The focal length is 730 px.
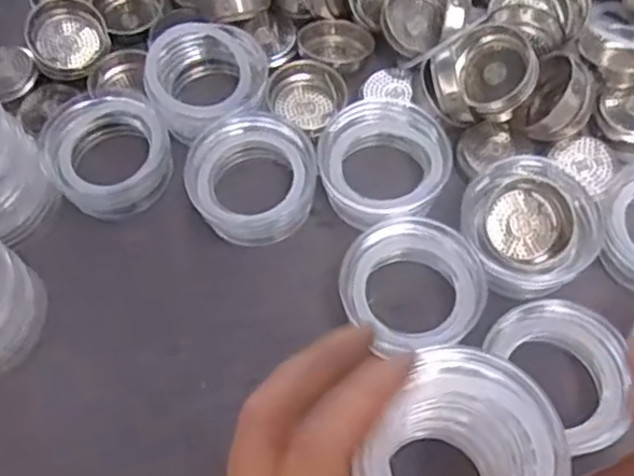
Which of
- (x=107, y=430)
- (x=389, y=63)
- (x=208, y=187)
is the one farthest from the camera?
(x=389, y=63)

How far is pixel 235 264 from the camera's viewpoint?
393mm

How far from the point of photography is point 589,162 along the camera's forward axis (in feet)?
1.310

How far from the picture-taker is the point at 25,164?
38.9 cm

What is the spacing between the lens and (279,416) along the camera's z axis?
22.2cm

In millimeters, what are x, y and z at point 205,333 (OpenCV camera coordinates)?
(-57, 49, 375)

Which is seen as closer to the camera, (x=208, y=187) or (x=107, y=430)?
(x=107, y=430)

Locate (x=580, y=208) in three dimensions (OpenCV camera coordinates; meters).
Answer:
(0.134, -0.015, 0.374)

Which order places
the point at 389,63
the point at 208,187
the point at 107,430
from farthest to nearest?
the point at 389,63 → the point at 208,187 → the point at 107,430

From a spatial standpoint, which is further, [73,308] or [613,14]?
[613,14]

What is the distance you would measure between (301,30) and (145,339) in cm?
20.8

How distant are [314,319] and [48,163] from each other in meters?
0.166

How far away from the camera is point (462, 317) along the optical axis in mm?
352

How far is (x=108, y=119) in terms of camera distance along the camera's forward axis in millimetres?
416

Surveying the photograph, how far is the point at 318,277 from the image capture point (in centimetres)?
39.0

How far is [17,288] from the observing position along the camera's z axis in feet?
1.182

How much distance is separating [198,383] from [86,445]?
0.060 meters

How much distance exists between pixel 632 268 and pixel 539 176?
65 millimetres

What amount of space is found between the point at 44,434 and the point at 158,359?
0.065m

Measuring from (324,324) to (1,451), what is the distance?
17.0 centimetres

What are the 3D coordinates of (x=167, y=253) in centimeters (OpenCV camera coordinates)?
(-8.1, 0.8, 39.7)

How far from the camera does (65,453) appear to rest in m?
0.354
